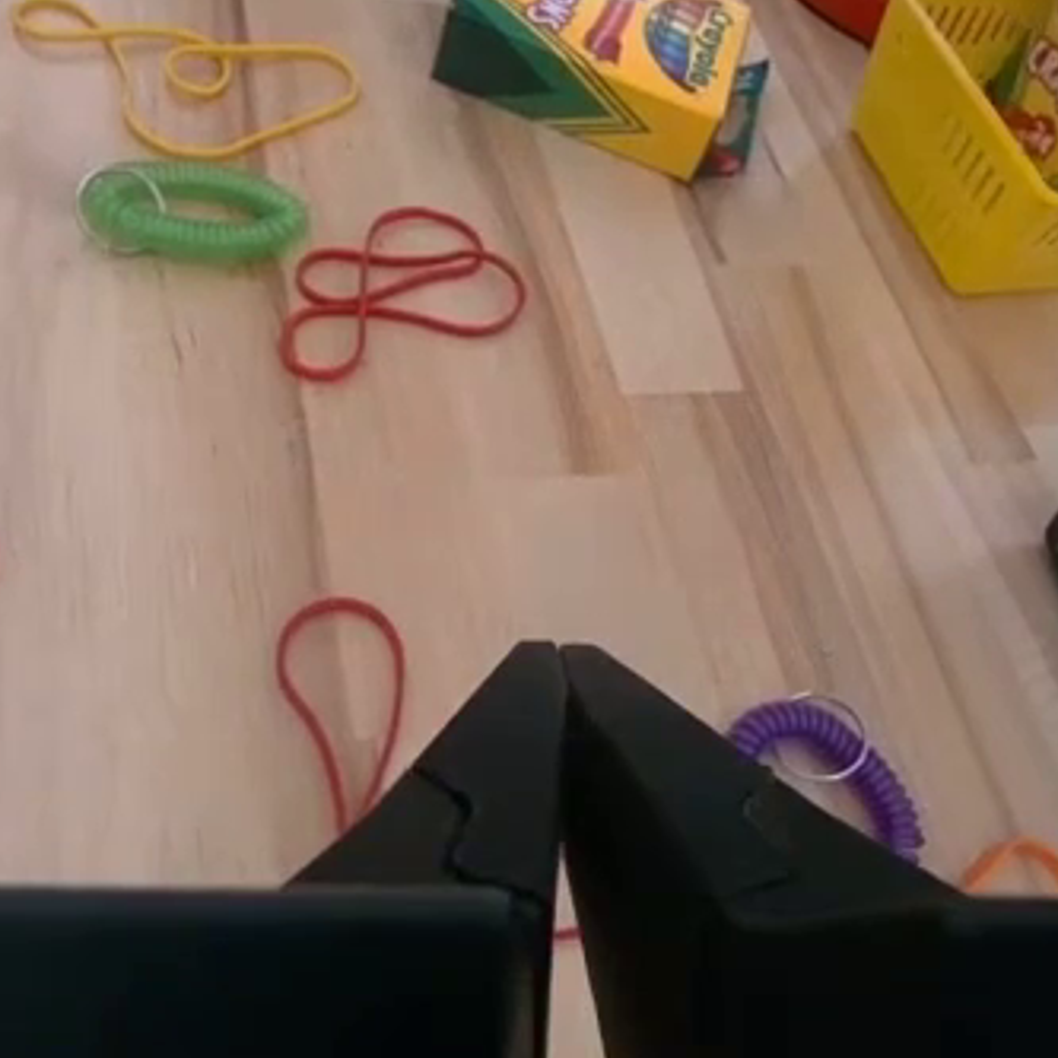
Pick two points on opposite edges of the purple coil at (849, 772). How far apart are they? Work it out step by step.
Actual size ≈ 4.8 cm
Edge pixels: (751, 709), (916, 816)
Size in the image = √((916 − 751)² + (816 − 709)²) = 197 px
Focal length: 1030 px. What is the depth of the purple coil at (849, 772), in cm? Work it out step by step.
Distance = focal length × actual size ÷ size in the image = 1030 × 4.8 ÷ 197 = 25.1 cm
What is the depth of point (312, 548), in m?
0.255
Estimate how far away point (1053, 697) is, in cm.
28.4
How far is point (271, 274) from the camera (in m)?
0.295
